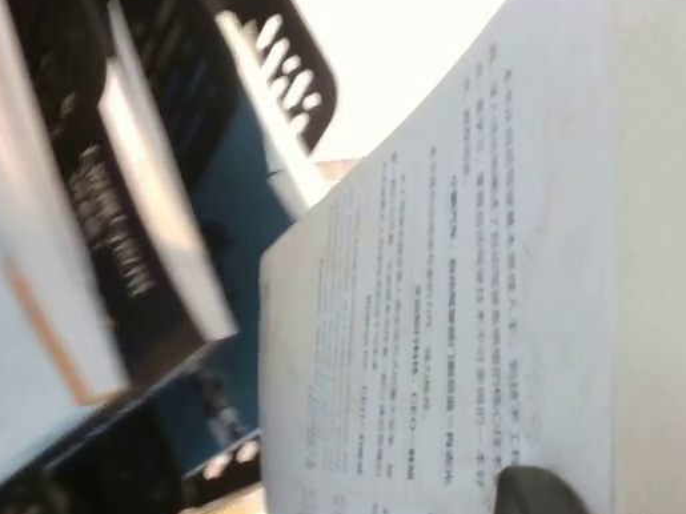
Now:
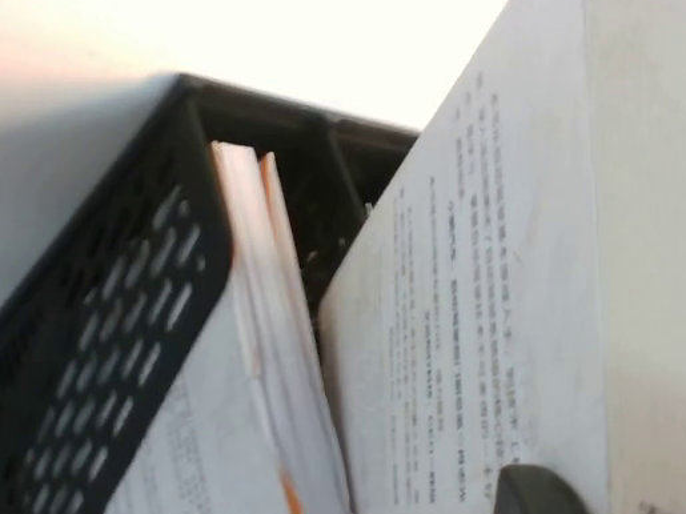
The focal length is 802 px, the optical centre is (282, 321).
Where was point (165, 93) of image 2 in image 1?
out of view
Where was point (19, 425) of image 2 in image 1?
out of view
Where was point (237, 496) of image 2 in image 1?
out of view
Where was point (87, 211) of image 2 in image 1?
out of view
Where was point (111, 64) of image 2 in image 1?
out of view
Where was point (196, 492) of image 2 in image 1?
out of view
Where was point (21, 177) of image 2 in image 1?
out of view
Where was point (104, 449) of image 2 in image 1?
out of view
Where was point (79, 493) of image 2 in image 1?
out of view
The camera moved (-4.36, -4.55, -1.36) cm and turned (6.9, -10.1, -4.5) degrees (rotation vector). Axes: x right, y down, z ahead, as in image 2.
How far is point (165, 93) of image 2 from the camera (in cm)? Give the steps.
Match in image 1: out of view, so can't triangulate
Depth by eye ≈ 34.7 cm
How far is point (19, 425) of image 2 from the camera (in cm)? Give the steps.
Match in image 1: out of view, so can't triangulate
Depth by eye ≈ 45.8 cm
